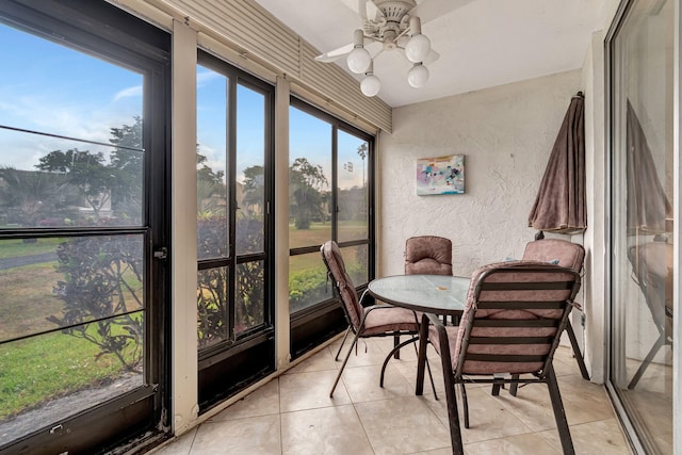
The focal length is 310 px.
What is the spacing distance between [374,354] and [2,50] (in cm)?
291

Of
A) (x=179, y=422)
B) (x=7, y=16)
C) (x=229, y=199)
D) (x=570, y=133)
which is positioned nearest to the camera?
(x=7, y=16)

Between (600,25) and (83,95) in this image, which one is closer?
(83,95)

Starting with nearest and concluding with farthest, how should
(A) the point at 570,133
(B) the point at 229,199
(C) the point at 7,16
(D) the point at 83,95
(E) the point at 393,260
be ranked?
(C) the point at 7,16
(D) the point at 83,95
(B) the point at 229,199
(A) the point at 570,133
(E) the point at 393,260

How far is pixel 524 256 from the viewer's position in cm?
294

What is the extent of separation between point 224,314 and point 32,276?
1020 millimetres

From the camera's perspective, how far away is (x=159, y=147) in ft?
5.55

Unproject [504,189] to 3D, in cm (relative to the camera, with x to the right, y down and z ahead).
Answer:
(172, -40, 324)

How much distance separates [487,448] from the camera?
5.31 feet

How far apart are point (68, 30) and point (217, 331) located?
1.76 m

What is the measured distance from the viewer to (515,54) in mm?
2658

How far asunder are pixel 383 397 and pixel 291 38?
2.66 m

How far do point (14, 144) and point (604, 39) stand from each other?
11.4ft

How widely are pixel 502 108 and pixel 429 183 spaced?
1.06 meters

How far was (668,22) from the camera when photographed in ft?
4.20

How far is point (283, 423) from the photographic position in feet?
5.97

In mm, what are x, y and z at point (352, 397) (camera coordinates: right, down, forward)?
(76, 1152, 2084)

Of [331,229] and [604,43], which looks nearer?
[604,43]

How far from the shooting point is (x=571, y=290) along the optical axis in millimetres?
1313

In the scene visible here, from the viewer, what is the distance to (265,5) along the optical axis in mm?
2033

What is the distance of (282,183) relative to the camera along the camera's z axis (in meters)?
2.44

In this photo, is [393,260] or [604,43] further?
[393,260]

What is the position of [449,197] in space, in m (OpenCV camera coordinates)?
(1.24, -0.34, 3.54)
